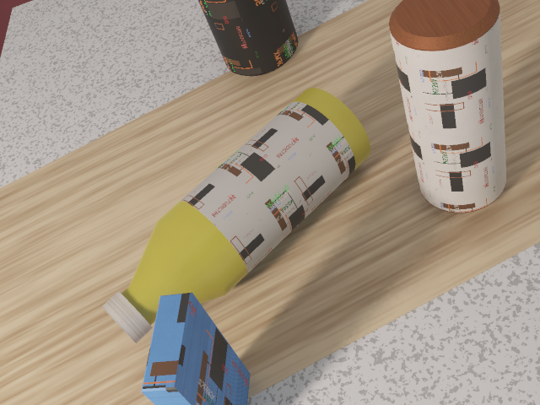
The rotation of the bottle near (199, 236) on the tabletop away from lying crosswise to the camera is 43°.
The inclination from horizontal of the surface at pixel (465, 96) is 90°.
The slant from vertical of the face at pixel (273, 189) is 42°.
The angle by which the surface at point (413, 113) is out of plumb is 1°.
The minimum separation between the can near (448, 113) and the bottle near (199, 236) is 3.0 centimeters.
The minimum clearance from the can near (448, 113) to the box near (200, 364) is 15.2 centimeters.
